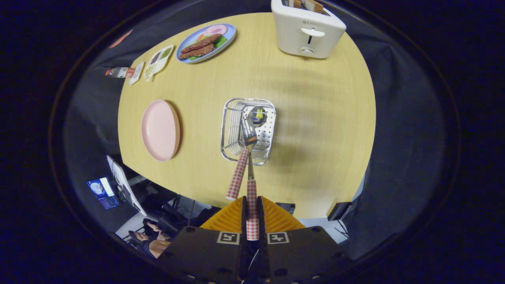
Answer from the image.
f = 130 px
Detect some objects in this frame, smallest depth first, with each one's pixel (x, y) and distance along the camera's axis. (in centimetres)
1. silver metal wire basket: [237, 114], 27.1 cm
2. pink plate: [160, 126], 31.8 cm

